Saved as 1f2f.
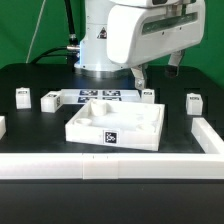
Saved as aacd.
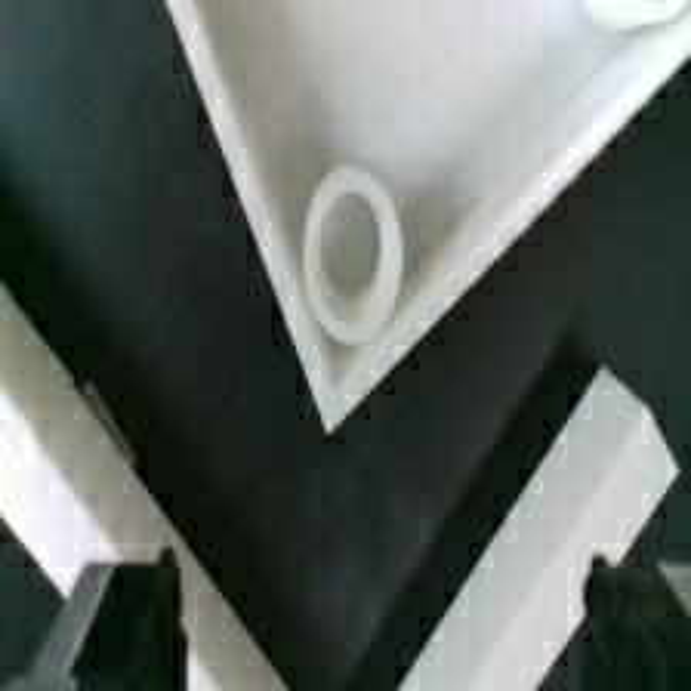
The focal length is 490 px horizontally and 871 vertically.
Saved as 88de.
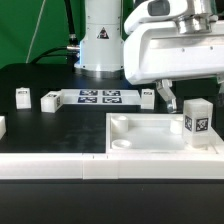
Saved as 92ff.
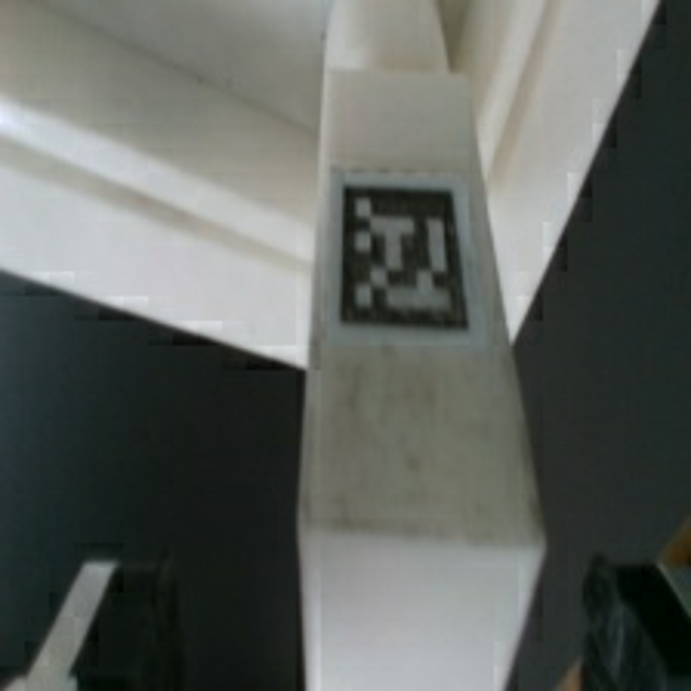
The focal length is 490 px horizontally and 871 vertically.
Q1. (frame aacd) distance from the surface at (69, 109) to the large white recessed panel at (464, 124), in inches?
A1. about 5.6in

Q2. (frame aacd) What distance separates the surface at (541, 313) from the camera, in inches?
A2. about 7.7in

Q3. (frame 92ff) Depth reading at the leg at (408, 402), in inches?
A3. about 2.7in

